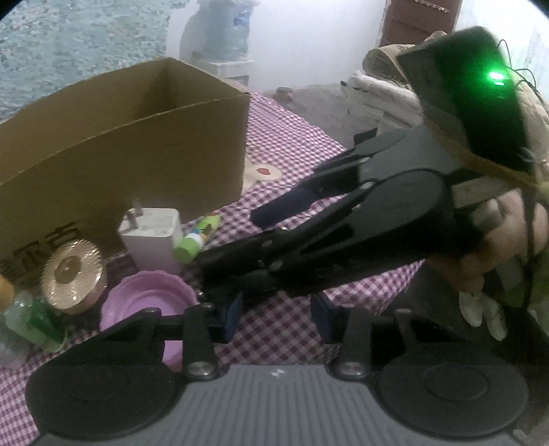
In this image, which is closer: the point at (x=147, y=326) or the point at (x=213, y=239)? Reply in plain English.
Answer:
Going with the point at (x=147, y=326).
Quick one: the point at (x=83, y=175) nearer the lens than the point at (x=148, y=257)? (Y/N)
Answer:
Y
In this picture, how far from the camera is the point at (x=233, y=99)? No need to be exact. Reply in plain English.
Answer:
The point at (x=233, y=99) sits about 7 inches away.
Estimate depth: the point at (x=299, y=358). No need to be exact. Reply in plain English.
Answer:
About 7 inches.
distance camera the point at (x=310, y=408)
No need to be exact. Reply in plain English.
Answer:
It's about 2 inches away.
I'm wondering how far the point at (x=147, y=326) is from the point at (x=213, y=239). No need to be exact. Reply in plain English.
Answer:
roughly 6 inches
